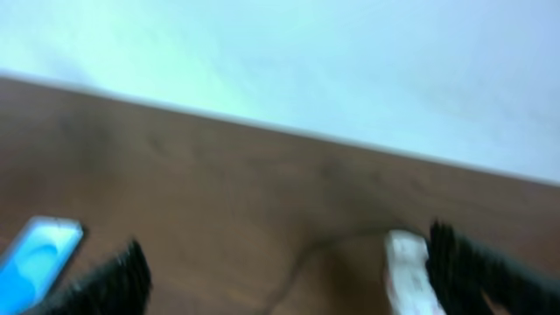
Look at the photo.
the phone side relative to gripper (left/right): Left.
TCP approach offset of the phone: 20 cm.
